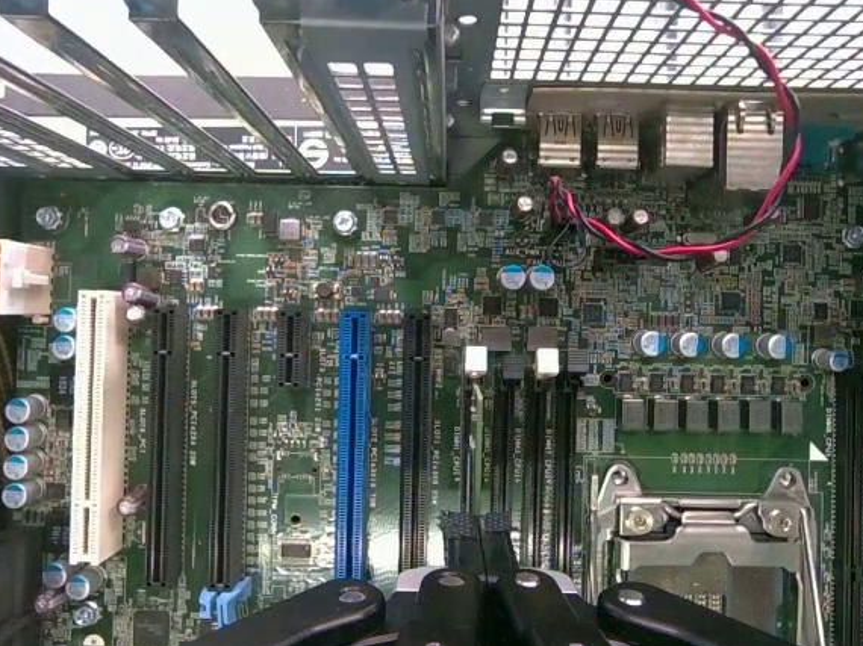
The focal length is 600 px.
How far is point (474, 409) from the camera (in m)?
0.184
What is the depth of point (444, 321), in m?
0.201
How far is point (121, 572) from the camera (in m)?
0.199
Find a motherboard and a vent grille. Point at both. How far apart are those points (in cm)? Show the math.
Motherboard: pixel (362, 363), depth ~ 19.3 cm
Vent grille: pixel (839, 8), depth ~ 12.2 cm
Gap in the image plane ~ 13.5 cm
Depth gap = 19.3 - 12.2 = 7.1 cm
Total distance = sqrt(gap in the image plane**2 + depth gap**2) = sqrt(13.5**2 + 7.1**2) = 15.3 cm
